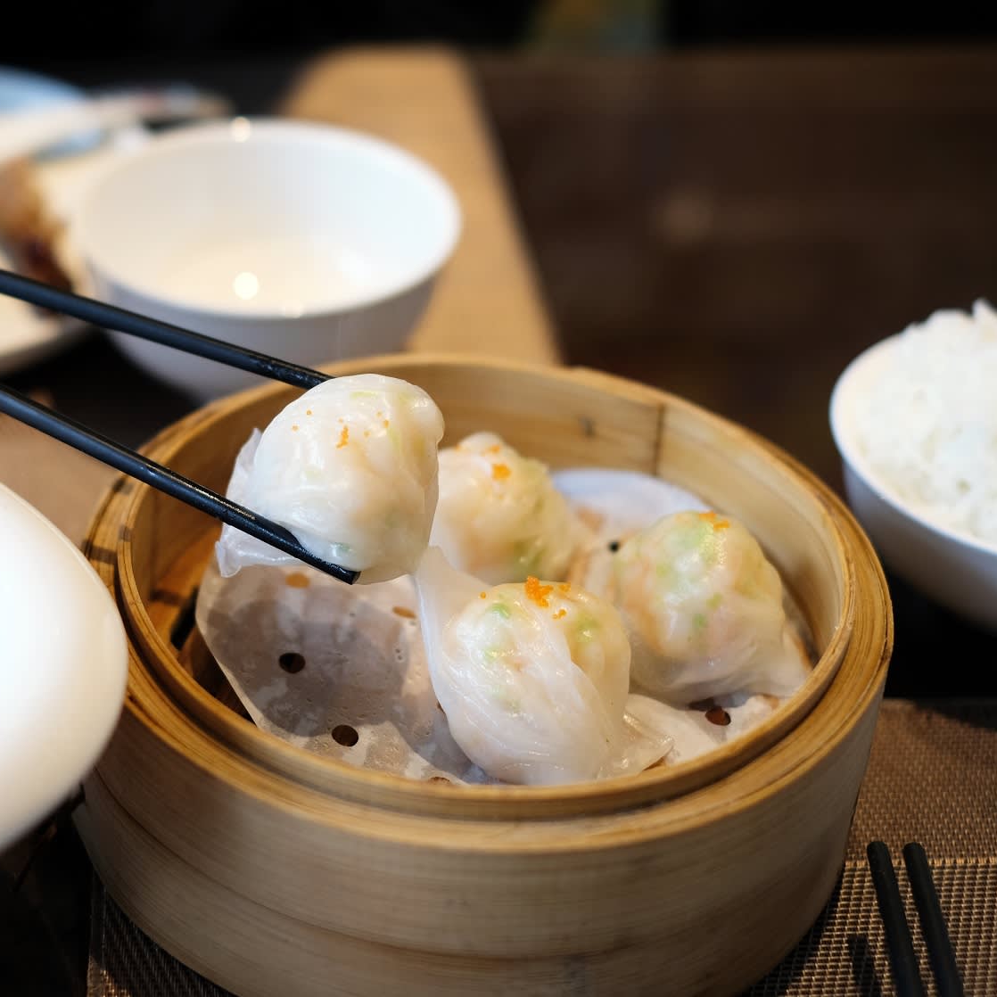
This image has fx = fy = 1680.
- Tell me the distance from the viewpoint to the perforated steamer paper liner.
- 0.365 metres
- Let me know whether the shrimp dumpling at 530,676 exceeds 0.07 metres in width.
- no
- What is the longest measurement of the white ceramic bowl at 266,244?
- 0.116 metres
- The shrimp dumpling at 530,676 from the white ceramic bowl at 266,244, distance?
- 0.239 metres
